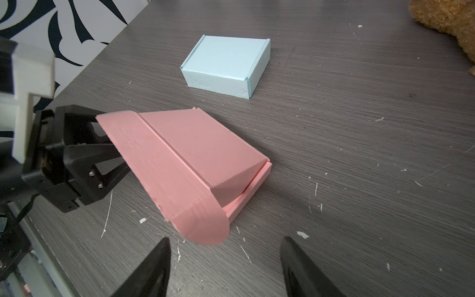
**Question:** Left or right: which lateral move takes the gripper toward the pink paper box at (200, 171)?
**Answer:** left

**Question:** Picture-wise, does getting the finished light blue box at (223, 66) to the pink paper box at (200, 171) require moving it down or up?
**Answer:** down

